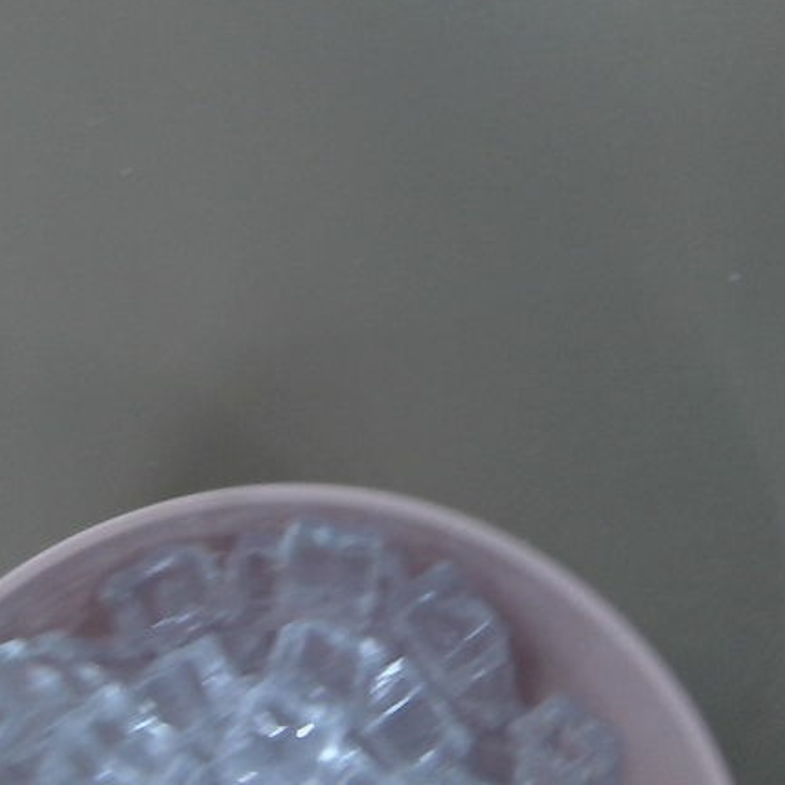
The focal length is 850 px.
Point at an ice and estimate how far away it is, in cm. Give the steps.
Location: (565, 747)
Edges: (510, 739), (614, 739)
Apparent size = 614 - 510 = 104 px
Real size ≈ 2.7 cm
Depth = focal length · real size / apparent size = 850 · 2.7 / 104 = 22.1 cm
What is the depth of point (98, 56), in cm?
28.1
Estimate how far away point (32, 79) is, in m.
0.278
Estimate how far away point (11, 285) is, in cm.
27.2
